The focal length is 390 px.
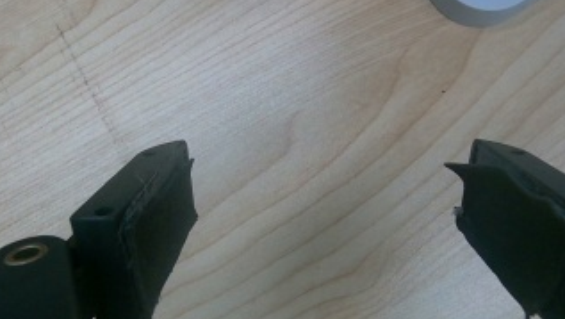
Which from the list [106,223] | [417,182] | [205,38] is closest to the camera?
[106,223]

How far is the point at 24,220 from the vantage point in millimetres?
165

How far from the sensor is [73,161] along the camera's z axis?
168mm

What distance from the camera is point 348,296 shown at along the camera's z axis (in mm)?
146

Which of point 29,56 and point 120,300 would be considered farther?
point 29,56

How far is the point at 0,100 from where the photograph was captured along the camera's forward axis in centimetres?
17.7

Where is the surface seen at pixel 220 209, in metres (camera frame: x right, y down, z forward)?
(-0.025, 0.020, 0.158)

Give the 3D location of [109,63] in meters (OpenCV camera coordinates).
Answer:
(-0.076, -0.042, 0.176)

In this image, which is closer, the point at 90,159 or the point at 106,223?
the point at 106,223

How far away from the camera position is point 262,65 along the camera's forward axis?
0.169m

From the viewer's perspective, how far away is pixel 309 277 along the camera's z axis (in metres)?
0.149

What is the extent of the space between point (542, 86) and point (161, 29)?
16.5cm

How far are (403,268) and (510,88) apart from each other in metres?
0.087

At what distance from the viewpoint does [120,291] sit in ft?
0.248

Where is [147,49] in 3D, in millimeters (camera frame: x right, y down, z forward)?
(-59, -49, 175)

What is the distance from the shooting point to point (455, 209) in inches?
5.79

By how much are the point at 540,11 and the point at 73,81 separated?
205mm

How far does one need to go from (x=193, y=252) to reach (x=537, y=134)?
0.481 feet

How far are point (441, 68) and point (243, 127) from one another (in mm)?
87

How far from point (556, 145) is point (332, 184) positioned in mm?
92

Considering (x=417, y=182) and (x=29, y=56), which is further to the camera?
(x=29, y=56)

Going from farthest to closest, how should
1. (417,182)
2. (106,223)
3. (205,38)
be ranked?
(205,38)
(417,182)
(106,223)

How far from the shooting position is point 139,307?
0.077m
